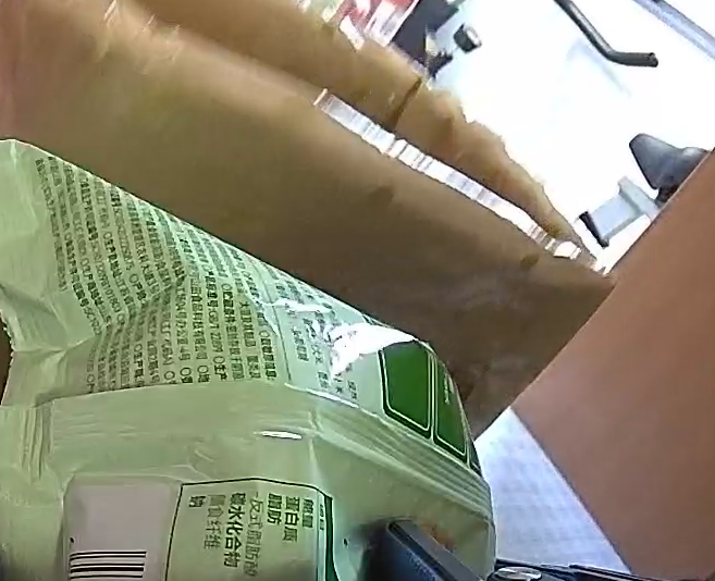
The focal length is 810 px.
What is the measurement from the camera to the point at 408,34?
1.501 metres

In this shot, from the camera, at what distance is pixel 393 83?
486mm

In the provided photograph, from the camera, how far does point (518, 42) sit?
163.5 cm

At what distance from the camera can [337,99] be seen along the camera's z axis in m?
0.470

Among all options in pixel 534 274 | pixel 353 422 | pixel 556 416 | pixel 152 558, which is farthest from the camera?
pixel 556 416

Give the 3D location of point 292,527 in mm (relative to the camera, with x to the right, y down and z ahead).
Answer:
(-9, 33, 110)

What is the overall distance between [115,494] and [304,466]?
2.7cm

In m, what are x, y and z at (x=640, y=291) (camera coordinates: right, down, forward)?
(0.280, -0.003, 0.767)

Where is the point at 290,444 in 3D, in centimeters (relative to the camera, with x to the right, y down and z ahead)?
(-0.9, 2.2, 11.4)

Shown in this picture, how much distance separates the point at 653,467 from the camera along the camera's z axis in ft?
2.354

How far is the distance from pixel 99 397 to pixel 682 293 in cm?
71.5

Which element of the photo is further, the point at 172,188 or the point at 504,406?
the point at 504,406

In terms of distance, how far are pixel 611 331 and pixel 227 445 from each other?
2.371ft

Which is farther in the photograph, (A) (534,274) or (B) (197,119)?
(A) (534,274)

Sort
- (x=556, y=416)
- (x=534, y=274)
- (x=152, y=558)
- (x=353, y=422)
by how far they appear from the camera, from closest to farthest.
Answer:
(x=152, y=558) → (x=353, y=422) → (x=534, y=274) → (x=556, y=416)

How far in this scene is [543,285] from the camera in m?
0.345

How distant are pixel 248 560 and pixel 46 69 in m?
0.156

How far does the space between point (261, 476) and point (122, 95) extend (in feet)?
0.430

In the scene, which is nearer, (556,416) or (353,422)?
(353,422)

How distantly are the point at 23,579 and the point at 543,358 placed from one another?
32.3cm

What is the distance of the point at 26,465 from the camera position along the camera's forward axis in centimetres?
11.0

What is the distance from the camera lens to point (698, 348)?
71.5 centimetres

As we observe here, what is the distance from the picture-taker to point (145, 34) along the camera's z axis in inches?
8.06
